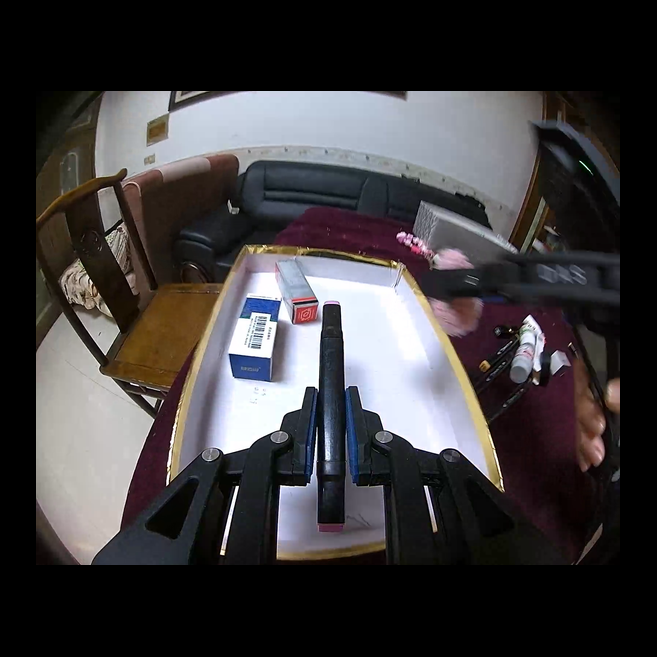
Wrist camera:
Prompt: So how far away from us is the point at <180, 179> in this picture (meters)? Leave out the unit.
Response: 0.729

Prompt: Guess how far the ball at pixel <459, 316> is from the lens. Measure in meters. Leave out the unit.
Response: 0.123

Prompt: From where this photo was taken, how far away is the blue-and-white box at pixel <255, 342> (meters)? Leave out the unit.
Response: 0.164

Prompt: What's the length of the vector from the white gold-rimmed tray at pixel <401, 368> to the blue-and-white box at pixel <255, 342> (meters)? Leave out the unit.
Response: 0.144

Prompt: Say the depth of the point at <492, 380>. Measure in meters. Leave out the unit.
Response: 0.215

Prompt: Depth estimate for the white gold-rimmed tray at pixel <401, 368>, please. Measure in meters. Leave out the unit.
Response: 0.218

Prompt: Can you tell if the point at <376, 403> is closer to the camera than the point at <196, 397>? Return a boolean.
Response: False

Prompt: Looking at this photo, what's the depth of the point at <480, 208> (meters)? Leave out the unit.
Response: 1.163

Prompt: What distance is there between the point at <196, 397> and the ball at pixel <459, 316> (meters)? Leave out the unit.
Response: 0.191

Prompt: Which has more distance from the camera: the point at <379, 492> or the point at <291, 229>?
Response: point at <291, 229>

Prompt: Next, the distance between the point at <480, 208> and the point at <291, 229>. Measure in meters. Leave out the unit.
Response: 1.604

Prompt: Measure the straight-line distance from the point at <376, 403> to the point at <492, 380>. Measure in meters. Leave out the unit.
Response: 0.162

